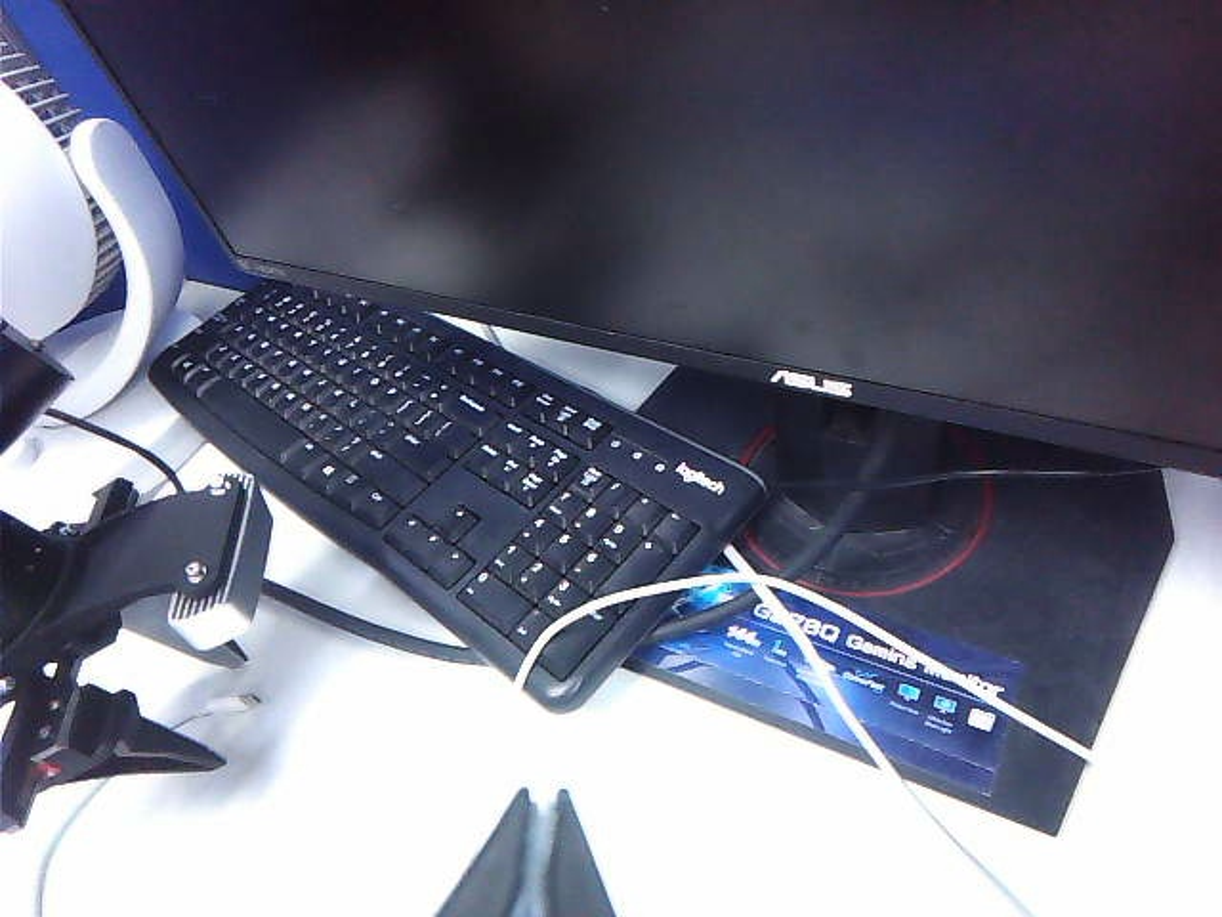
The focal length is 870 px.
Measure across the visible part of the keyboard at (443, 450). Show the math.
Real span ≈ 15.2 cm
Opposite edges: (361, 556), (517, 356)
Apparent span = √((517 − 361)² + (556 − 356)²) = 254 px
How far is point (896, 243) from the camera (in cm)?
24.7
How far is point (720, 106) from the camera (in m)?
0.234
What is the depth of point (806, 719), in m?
0.371
